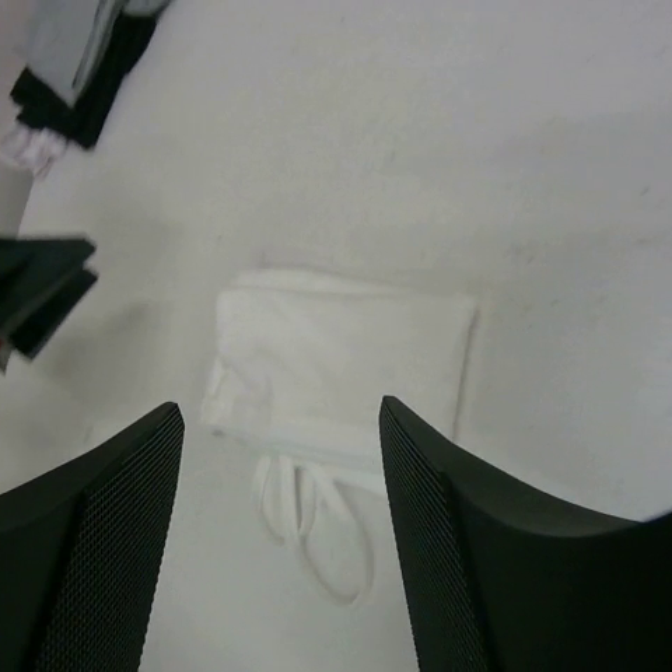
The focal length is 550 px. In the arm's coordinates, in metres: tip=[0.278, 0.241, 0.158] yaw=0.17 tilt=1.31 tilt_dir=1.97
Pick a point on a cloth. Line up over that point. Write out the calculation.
Cloth: at (315, 346)
Where the gripper would land: (487, 462)
Error right in the image ≈ -0.094 m
Error up in the image ≈ 0.076 m
Image right, in the arm's axes = (cos(yaw), sin(yaw)) = (cos(0.17), sin(0.17)) = (0.986, 0.169)
Image up, in the arm's axes = (-sin(yaw), cos(yaw)) = (-0.169, 0.986)
Move = error right * image right + error up * image up = -0.094 * (0.986, 0.169) + 0.076 * (-0.169, 0.986) = (-0.106, 0.059) m
New position = tip + move = (0.278, 0.241) + (-0.106, 0.059) = (0.172, 0.300) m
Length of the move = sqrt((-0.106)^2 + 0.059^2) = 0.121 m
Already lined up (within 0.02 m)? 0.121 >= 0.02, so no
